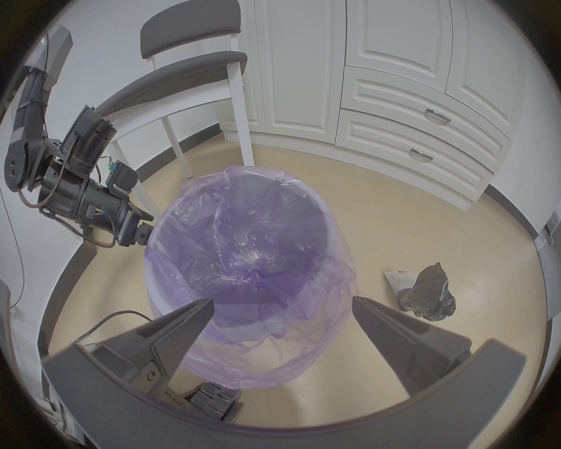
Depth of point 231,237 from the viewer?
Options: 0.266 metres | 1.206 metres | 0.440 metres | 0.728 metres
0.266 metres
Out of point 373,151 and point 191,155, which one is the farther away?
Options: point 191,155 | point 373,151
point 191,155
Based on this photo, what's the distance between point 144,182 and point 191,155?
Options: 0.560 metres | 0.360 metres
0.360 metres
